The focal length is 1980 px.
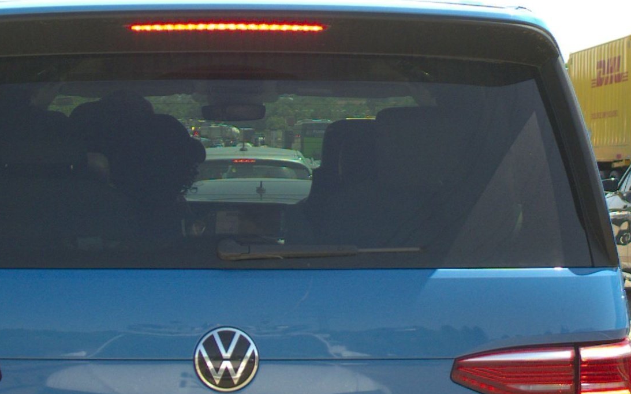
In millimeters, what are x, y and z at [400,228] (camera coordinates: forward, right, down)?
(4227, 183, 66)

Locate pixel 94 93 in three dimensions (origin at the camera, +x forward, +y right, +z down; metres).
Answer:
(4.07, -0.46, -0.21)

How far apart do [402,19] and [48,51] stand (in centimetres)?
103

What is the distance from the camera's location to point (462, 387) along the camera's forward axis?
3.99 metres

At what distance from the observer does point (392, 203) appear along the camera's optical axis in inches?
163

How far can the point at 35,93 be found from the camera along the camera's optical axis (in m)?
4.10

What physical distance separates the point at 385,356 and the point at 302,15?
882 millimetres

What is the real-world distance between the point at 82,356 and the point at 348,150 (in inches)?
27.9

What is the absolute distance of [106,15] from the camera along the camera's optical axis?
4.51 meters

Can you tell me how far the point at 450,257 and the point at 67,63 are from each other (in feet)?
2.92

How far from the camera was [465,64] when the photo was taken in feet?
13.3

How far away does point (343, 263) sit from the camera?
4.10 m

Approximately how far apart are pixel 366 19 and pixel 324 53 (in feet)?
0.83

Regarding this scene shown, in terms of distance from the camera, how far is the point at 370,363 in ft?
13.2

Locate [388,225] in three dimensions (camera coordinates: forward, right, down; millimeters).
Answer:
(4088, 150, 58)

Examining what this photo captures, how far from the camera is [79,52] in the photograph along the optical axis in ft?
13.4

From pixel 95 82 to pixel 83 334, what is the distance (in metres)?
0.52

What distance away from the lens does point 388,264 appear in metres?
4.09
